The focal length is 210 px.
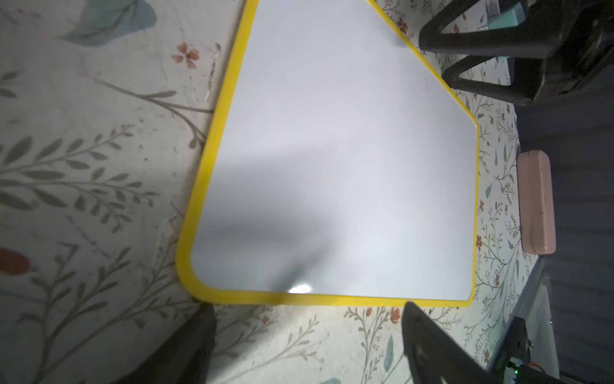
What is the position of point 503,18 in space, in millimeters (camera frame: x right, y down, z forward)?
(296, -245, 323)

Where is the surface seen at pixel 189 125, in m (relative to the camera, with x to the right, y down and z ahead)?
(-0.053, -0.028, 0.097)

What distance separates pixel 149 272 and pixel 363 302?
12.8 centimetres

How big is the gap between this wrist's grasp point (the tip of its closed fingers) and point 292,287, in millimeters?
27

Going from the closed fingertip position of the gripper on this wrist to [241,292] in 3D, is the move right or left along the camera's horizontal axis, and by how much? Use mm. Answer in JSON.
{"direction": "left", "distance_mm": 32}

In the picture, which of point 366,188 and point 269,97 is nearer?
point 269,97

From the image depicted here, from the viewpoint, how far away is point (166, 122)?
0.09 metres

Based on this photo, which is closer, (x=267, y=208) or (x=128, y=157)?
(x=128, y=157)

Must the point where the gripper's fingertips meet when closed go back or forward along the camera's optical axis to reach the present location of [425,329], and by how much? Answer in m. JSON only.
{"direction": "back", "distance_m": 0.018}

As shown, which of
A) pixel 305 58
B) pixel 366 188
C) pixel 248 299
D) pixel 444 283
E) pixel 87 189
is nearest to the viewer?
pixel 87 189

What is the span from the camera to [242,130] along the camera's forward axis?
108 millimetres

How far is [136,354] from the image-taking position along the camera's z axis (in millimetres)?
82

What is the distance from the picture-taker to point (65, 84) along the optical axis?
0.249ft

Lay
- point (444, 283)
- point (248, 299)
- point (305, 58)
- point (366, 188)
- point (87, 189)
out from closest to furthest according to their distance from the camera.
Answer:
point (87, 189), point (248, 299), point (305, 58), point (366, 188), point (444, 283)

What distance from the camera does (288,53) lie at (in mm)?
124

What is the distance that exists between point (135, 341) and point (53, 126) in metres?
0.08

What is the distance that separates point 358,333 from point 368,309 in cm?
1.6

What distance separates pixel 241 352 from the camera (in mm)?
104

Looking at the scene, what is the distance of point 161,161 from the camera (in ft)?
0.30

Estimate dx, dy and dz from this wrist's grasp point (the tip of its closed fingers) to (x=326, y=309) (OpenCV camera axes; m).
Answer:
(0.012, 0.018, 0.038)

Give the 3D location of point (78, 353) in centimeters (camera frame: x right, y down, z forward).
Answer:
(-7.9, 5.2, 7.4)

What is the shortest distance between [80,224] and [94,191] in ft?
0.04

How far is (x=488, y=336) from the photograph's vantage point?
0.27 m

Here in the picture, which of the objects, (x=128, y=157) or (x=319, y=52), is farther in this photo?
(x=319, y=52)

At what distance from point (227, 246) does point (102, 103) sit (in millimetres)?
71

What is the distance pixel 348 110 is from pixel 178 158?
107mm

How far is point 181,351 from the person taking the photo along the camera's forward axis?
2.80 inches
